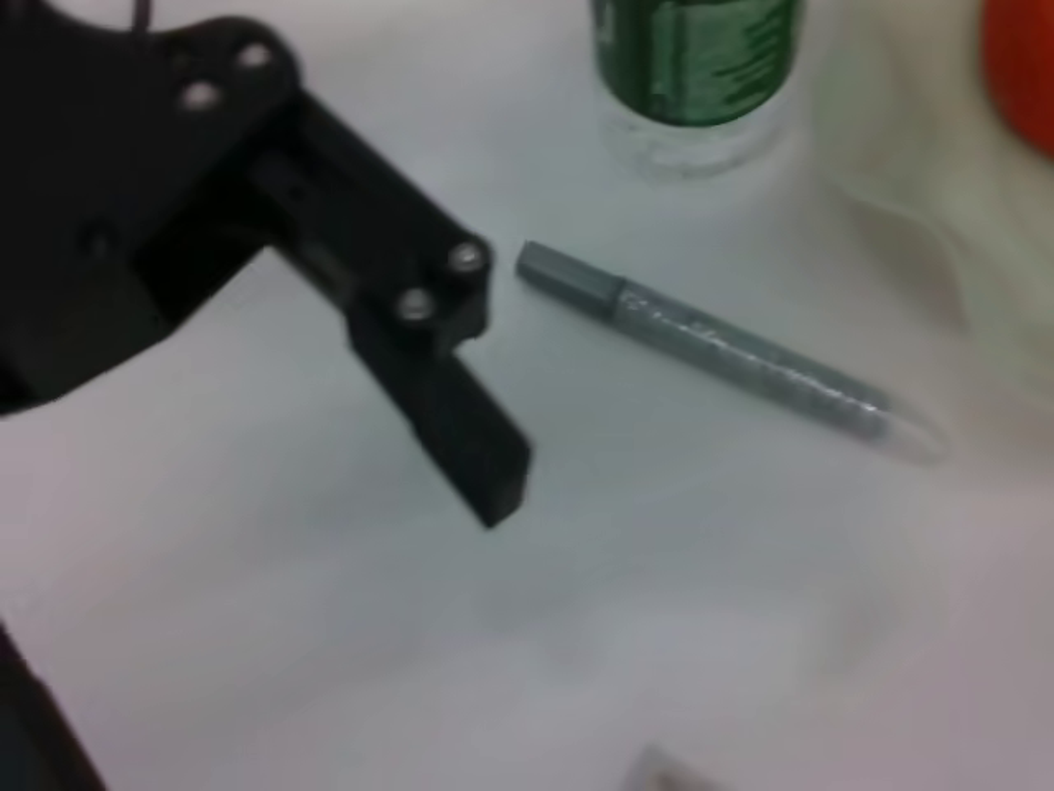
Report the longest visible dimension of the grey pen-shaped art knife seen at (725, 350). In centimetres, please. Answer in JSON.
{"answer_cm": 12.8}

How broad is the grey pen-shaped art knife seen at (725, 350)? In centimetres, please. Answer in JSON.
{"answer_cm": 1.5}

